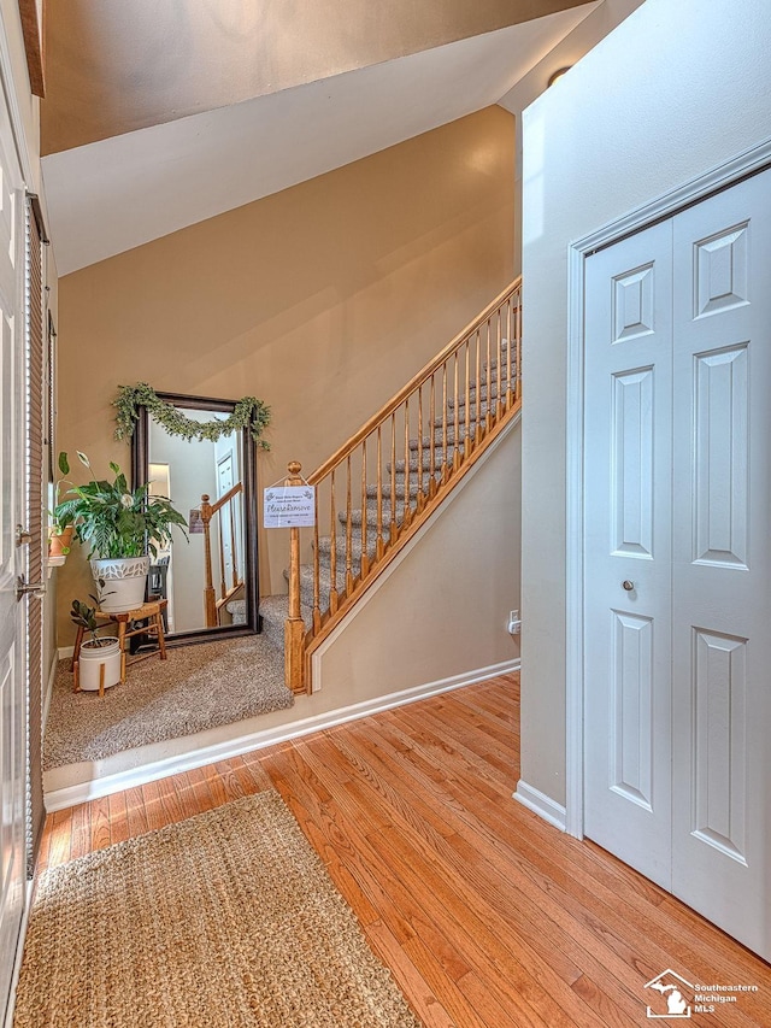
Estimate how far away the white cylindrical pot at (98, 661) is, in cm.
240.4
